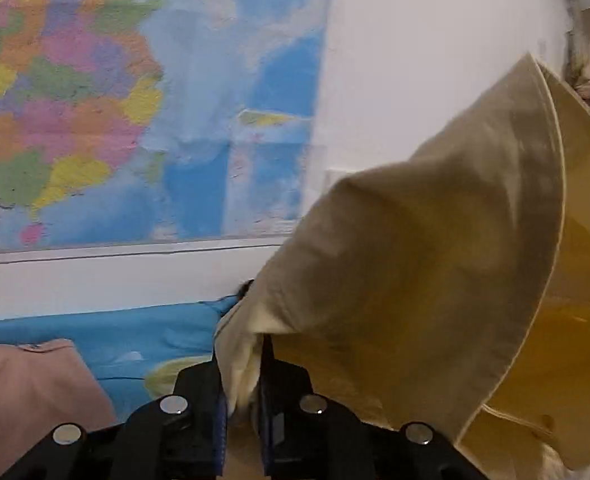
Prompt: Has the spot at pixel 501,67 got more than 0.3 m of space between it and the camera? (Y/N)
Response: Y.

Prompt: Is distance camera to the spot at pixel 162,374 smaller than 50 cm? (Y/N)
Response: Y.

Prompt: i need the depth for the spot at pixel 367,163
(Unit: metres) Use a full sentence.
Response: The distance between the lens and the spot at pixel 367,163 is 0.609 m.

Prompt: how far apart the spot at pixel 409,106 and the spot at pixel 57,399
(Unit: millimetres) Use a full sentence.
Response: The estimated distance from the spot at pixel 57,399 to the spot at pixel 409,106 is 723 mm.

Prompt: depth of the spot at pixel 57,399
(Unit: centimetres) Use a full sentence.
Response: The spot at pixel 57,399 appears at a camera distance of 26.8 cm.

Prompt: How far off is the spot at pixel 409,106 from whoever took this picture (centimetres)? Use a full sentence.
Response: The camera is separated from the spot at pixel 409,106 by 61.2 cm.

